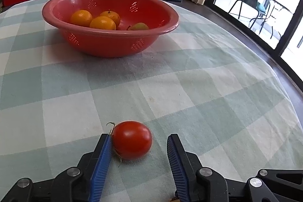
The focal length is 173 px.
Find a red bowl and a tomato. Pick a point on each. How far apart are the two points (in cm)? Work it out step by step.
Red bowl: pixel (111, 42), depth ~ 17.7 cm
Tomato: pixel (132, 139), depth ~ 12.2 cm
Difference in the image plane ~ 9.2 cm
Depth difference = 17.7 - 12.2 = 5.5 cm
Distance = sqrt(difference in the image plane**2 + depth difference**2) = sqrt(9.2**2 + 5.5**2) = 10.7 cm
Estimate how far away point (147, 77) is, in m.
0.206
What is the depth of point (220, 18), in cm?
209.6
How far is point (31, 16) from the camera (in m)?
0.278
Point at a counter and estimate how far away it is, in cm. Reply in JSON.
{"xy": [5, 89], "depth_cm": 15.2}
